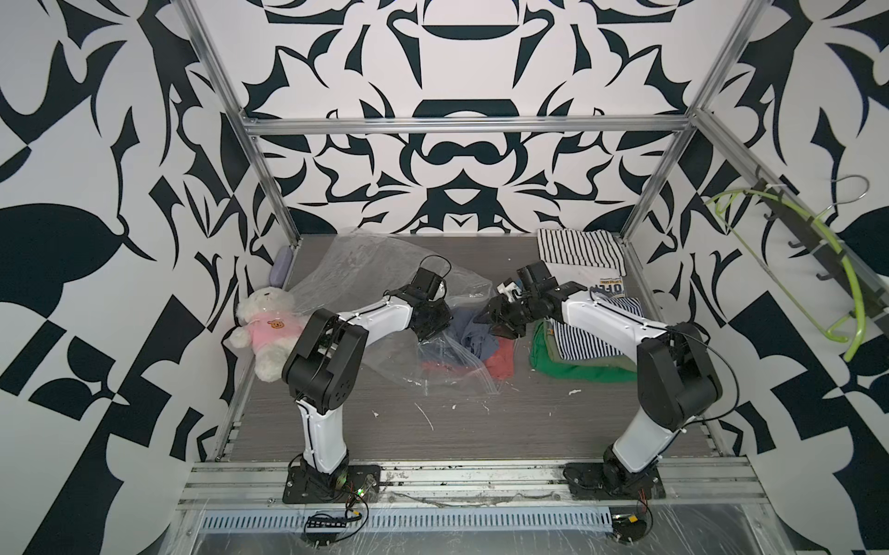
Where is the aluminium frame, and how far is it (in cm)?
(623, 506), 74.1 cm
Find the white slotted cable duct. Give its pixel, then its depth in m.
(372, 519), 0.714 m
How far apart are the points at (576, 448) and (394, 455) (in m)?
0.42
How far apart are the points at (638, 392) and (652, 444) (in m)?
0.12
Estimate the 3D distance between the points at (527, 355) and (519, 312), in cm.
21.9
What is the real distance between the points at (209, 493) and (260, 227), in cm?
68.8
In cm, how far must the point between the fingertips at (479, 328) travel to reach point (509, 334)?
8.5
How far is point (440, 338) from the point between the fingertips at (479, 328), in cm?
10.5
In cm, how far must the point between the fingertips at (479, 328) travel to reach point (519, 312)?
13.2
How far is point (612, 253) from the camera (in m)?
1.16
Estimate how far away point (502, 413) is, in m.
0.85
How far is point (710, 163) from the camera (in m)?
0.89
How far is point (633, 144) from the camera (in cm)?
100.7
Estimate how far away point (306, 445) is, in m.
0.61
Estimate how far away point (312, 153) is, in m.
1.02
